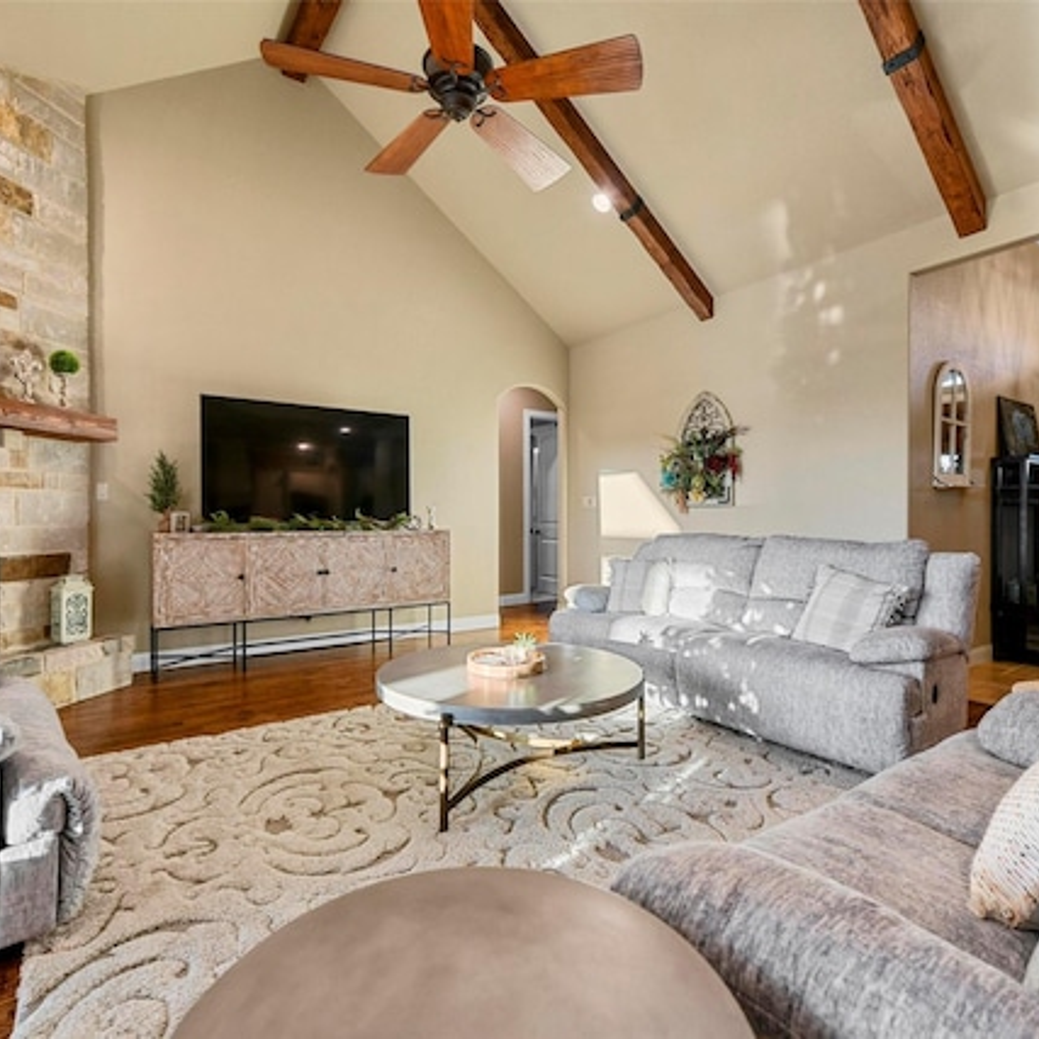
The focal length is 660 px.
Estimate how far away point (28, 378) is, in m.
3.621
